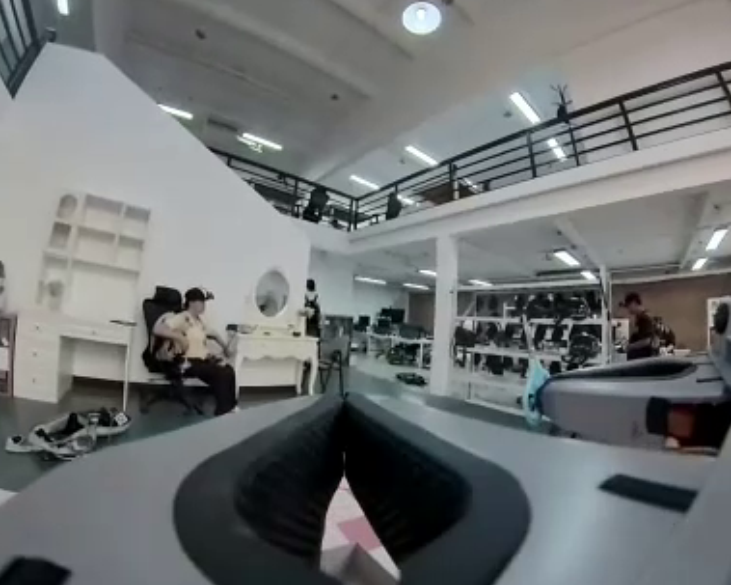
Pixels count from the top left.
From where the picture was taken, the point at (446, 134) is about 576 cm away.
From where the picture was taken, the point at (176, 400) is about 244 cm away.
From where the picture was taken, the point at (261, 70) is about 472 cm away.
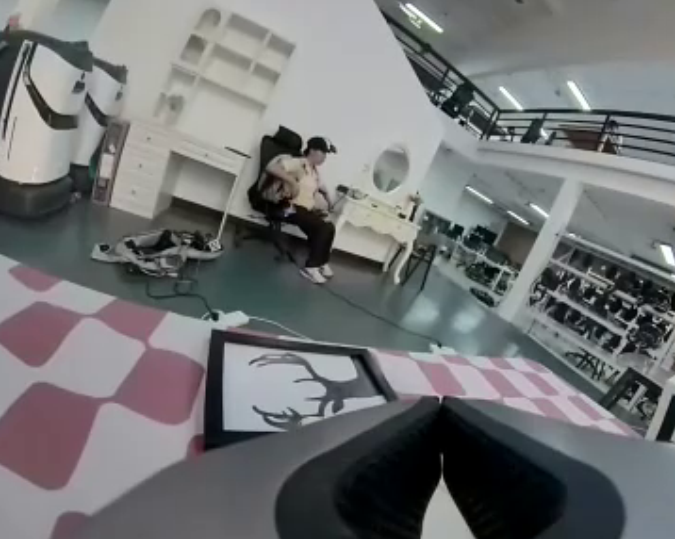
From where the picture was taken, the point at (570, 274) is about 293 cm away.
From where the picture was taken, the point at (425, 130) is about 303 cm away.
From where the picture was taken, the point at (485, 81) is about 590 cm away.
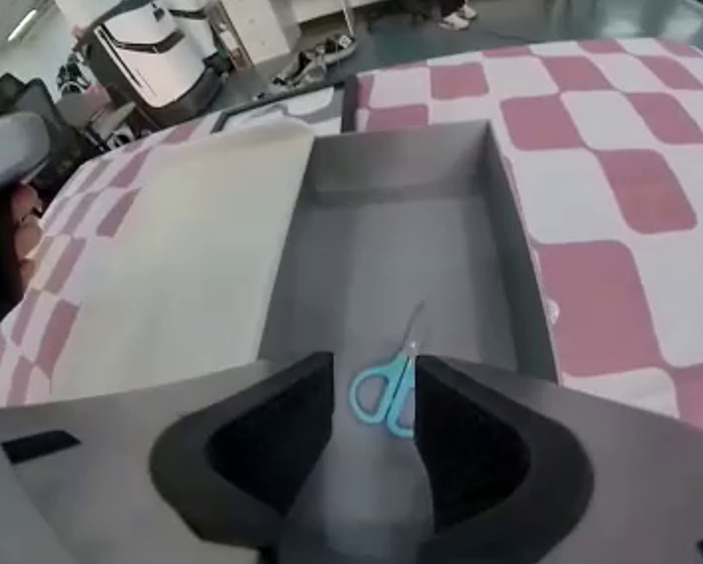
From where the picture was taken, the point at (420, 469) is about 15 cm away.
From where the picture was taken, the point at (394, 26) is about 183 cm away.
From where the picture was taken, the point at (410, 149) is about 19 cm away.
